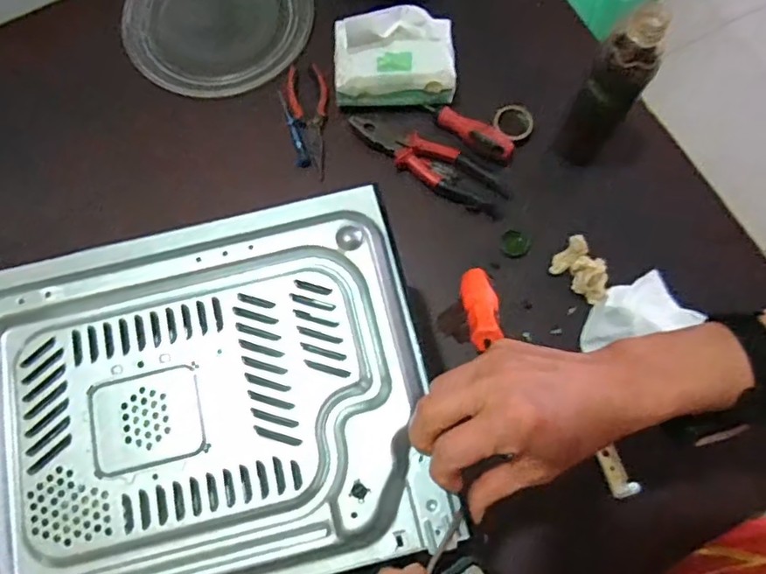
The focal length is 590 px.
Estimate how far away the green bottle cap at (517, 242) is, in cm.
66.9
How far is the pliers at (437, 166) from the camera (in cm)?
68.5
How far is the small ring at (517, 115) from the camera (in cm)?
70.2
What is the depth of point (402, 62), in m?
0.651
